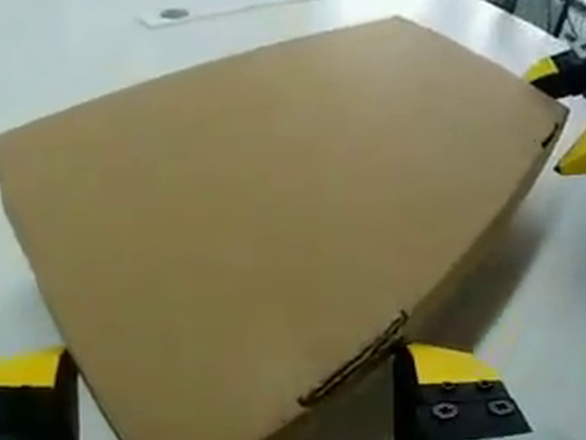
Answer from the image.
<question>Checking: how far is the surface at column 283, row 131 from my camera right now?
A) 0.155 m
B) 0.301 m</question>
<answer>A</answer>
<question>Checking: how far is the small round disc at column 168, row 14 from my camera right now?
A) 0.272 m
B) 0.158 m
C) 0.469 m</question>
<answer>C</answer>
<question>Checking: how far is the flat brown cardboard shoe box at column 263, row 213 from my camera right now?
A) 0.075 m
B) 0.126 m
C) 0.044 m
D) 0.211 m</question>
<answer>B</answer>
<question>Checking: how far is the surface at column 464, row 55 from my camera right now?
A) 0.448 m
B) 0.240 m</question>
<answer>B</answer>
